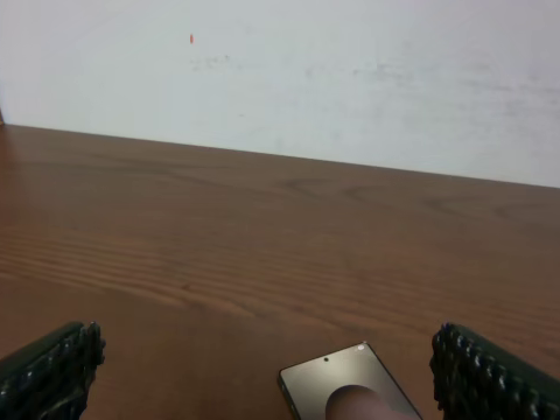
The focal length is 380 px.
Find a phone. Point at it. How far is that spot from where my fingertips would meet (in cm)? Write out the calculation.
Where the fingertips would meet: at (264, 344), depth ≈ 9.5 cm
Phone: at (341, 386), depth ≈ 26.3 cm
Forward = object depth − fingertip depth = 26.3 − 9.5 = 16.8 cm
Right of the fingertips ≈ 5.2 cm
Down from the fingertips ≈ 8.9 cm
Distance = √(forward² + right² + down²) = √(16.8² + 5.2² + 8.9²) = 19.7 cm
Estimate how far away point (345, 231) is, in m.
0.450
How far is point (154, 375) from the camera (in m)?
0.273
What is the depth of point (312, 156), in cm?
62.2
